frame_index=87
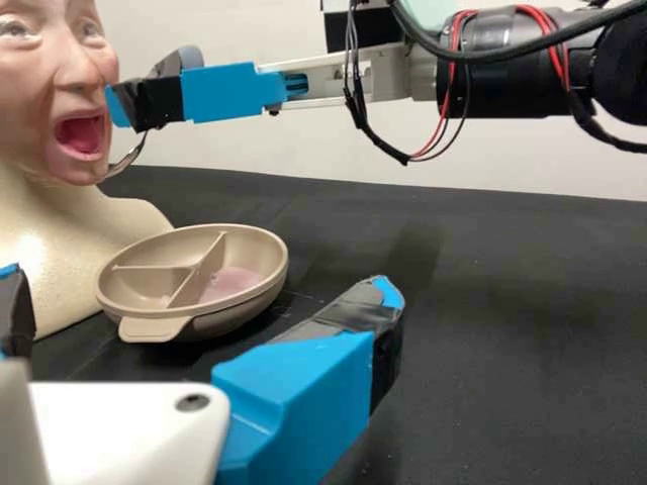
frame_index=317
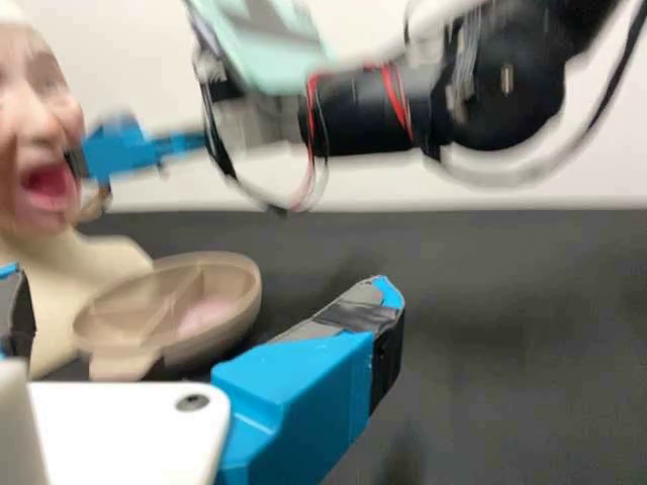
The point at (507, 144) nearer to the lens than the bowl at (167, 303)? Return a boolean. True
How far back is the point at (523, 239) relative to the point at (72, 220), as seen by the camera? 4.7 in.
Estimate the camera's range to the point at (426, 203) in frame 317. 27.2 in.
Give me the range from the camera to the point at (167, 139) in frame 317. 13.7 in.
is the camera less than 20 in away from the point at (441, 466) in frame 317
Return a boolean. True
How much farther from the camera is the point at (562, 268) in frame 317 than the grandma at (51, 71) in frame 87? 5.3 in.
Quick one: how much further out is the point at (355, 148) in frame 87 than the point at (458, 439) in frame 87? 16.6 in.
